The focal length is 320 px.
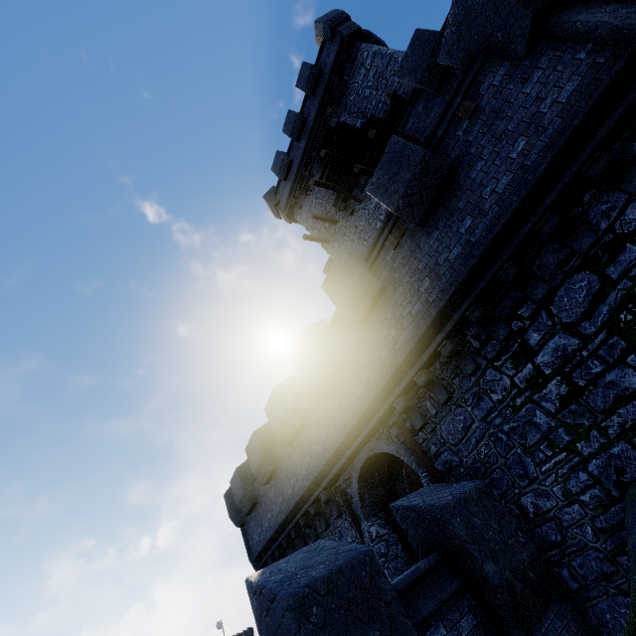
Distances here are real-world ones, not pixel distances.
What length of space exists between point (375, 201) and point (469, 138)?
927cm

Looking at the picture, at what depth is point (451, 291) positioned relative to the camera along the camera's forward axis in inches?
262

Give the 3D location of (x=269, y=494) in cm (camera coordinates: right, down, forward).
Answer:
(-205, 749, 1351)

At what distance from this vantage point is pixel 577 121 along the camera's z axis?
4930 millimetres

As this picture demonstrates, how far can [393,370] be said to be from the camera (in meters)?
7.94

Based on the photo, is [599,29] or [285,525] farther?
[285,525]

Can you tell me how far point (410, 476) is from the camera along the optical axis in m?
14.4

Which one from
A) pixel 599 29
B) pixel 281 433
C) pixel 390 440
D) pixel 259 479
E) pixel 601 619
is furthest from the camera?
pixel 259 479

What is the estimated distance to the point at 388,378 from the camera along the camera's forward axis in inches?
318

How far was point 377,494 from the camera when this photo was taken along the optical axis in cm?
1004

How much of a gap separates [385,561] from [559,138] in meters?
10.5

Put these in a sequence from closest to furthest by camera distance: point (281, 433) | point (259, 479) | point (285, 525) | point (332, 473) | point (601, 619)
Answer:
point (601, 619), point (332, 473), point (281, 433), point (285, 525), point (259, 479)

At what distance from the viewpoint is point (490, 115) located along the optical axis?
6062mm

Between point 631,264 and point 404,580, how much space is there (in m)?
5.83

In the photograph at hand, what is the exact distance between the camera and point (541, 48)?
538 cm

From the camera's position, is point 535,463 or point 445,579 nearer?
point 445,579

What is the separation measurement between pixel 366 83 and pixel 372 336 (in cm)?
1425

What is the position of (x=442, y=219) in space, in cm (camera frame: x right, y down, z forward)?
(270, -214, 689)

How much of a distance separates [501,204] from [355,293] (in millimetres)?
3817

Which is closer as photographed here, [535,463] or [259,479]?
[535,463]

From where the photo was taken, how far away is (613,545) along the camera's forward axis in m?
5.01

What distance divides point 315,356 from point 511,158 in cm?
680

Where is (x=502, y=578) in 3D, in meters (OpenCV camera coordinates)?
(2.71, 3.84, 4.68)
